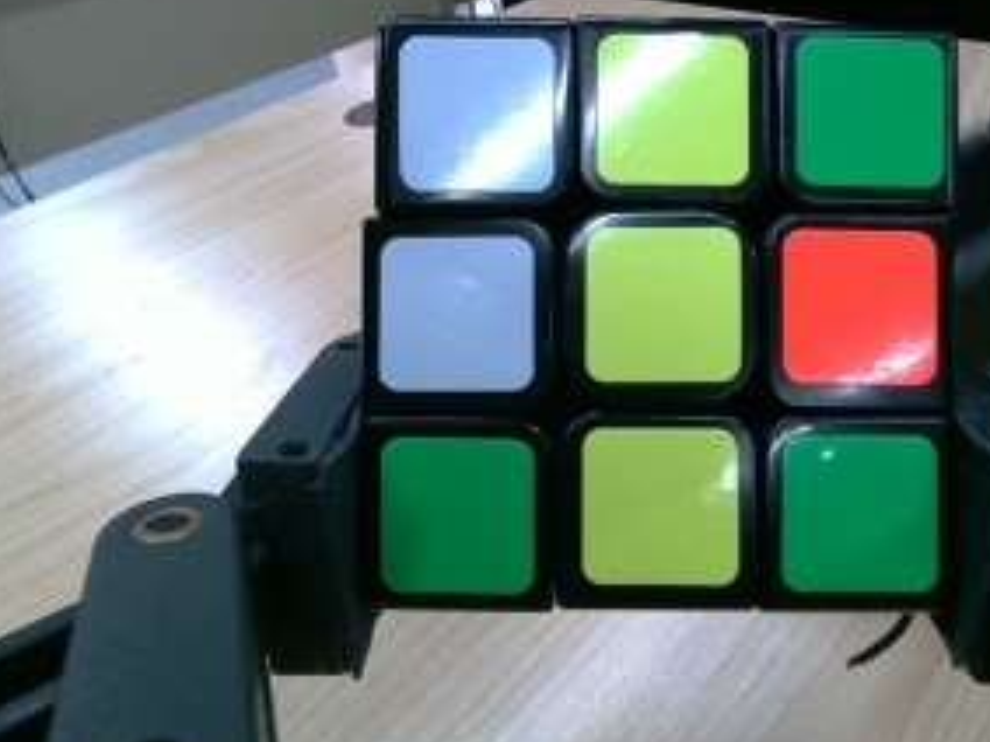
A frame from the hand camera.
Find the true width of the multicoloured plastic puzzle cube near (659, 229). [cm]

6.1 cm

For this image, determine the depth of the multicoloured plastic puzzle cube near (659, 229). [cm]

7.7 cm

